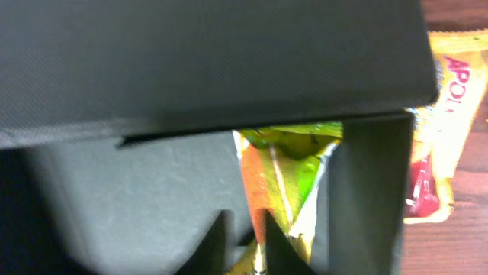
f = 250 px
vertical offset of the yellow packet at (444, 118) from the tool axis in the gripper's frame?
30 mm up
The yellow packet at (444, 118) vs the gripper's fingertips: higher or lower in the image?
higher
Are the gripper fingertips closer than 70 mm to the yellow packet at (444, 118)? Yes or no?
no
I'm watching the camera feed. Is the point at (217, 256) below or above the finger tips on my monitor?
below
